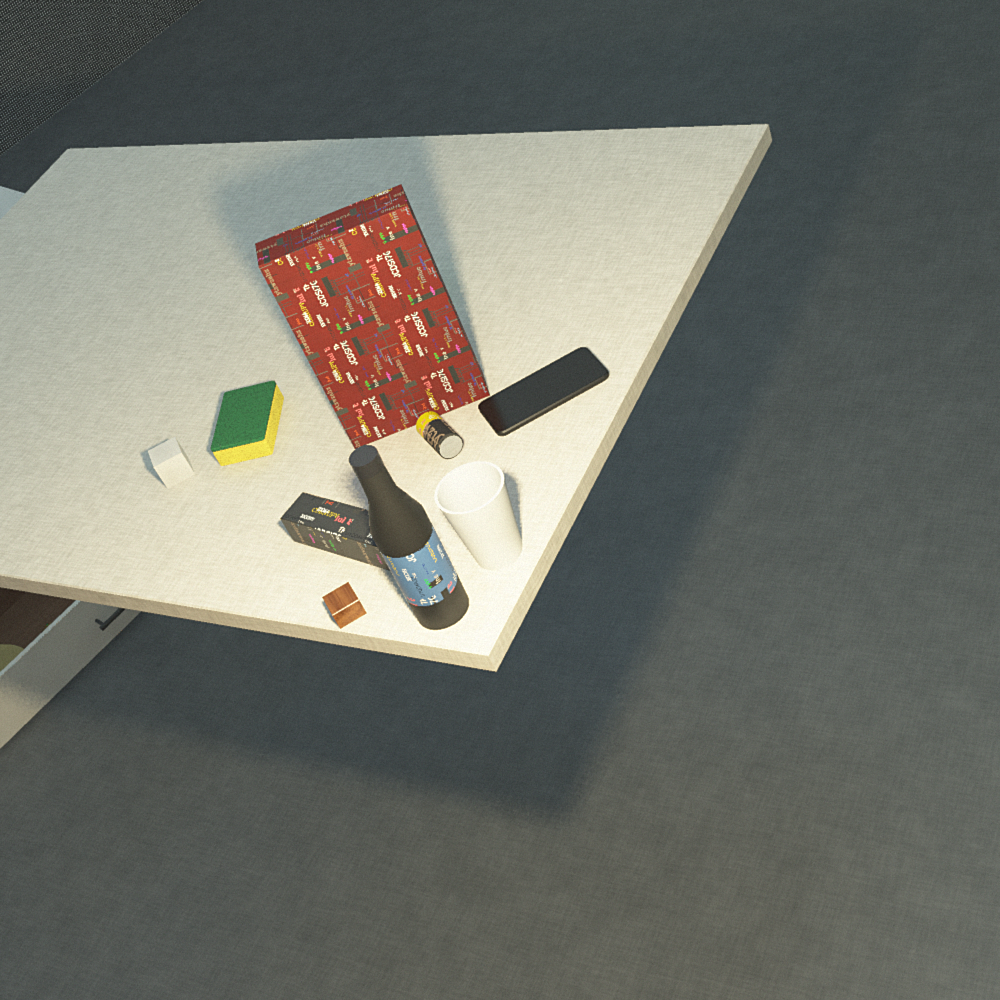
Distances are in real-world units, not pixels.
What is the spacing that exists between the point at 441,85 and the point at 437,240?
2.350 m

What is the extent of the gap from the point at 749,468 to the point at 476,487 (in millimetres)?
1331

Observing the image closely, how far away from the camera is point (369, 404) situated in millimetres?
1847

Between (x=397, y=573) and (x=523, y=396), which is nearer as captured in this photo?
(x=397, y=573)

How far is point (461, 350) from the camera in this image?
182.4 centimetres

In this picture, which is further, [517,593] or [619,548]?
[619,548]

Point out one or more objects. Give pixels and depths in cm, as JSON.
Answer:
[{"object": "battery", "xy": [439, 435], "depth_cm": 180.0}, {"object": "cube", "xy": [171, 462], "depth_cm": 193.2}]

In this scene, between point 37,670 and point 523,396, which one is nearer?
point 523,396

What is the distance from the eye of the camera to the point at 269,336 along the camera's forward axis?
2125mm

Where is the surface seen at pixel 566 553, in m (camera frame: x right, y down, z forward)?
(0.125, 0.100, 2.886)

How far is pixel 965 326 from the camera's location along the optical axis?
9.756ft

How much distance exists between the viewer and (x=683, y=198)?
2.040 metres

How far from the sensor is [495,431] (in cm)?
181.3

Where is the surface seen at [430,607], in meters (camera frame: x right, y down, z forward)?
(-0.072, 0.112, 1.598)

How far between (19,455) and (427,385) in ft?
2.094

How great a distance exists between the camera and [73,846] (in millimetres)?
2763

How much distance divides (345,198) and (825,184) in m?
1.497

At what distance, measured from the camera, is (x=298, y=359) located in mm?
2063
